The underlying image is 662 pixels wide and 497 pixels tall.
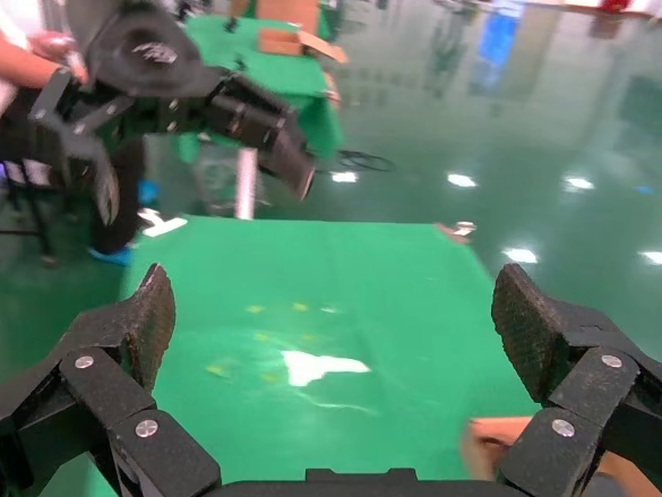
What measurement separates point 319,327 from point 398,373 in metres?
0.128

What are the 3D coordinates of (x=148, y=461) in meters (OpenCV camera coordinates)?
(-0.028, 0.032, 0.073)

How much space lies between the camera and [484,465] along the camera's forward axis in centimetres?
55.0

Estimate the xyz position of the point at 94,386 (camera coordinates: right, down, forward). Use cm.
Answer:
(-4.4, 2.6, 8.9)

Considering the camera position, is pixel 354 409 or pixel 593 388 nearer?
pixel 593 388

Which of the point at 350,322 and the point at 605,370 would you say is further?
the point at 350,322

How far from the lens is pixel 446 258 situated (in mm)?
911

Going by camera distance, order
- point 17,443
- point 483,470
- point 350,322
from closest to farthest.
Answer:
point 17,443, point 483,470, point 350,322

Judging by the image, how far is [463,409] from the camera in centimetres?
64.2

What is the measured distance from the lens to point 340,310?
0.755 meters

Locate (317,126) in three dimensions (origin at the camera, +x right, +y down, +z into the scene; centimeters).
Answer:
(-5.7, -48.5, 195.9)

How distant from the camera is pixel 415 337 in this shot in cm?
73.2

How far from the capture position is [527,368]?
12.8cm

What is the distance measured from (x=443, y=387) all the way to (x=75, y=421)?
62.4 centimetres

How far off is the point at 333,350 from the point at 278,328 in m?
0.083

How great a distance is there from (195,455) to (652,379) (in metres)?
0.088

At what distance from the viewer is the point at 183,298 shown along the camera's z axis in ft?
2.369

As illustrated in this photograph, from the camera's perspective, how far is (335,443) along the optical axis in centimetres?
57.0

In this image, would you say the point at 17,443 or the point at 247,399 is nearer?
the point at 17,443

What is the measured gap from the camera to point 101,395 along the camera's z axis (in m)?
0.086

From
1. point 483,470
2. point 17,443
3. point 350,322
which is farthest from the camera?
point 350,322

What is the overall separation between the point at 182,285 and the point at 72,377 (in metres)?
0.677

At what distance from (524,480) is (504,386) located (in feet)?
2.180
